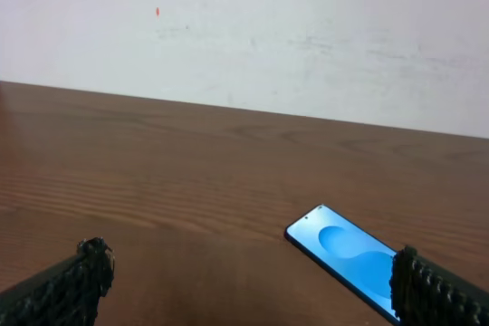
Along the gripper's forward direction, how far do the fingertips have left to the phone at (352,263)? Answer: 15.4 centimetres.
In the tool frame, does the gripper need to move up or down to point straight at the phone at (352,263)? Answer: Down.
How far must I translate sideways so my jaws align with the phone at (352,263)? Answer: Right by 10.5 centimetres.
